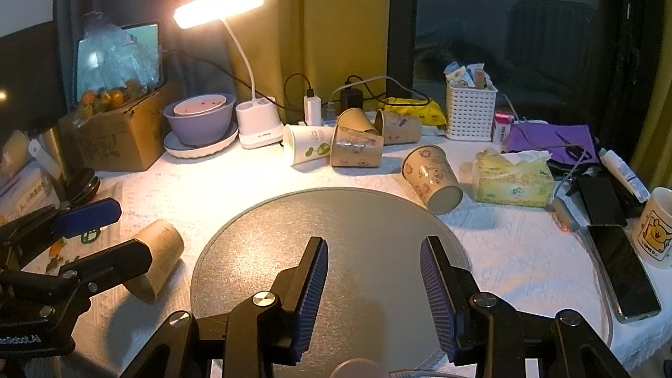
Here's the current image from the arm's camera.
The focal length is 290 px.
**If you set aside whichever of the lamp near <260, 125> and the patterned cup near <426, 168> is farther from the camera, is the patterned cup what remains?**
Yes.

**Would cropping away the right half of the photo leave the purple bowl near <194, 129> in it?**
Yes.

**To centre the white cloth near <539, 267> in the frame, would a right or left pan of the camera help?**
Right.

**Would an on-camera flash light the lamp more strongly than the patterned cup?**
No.

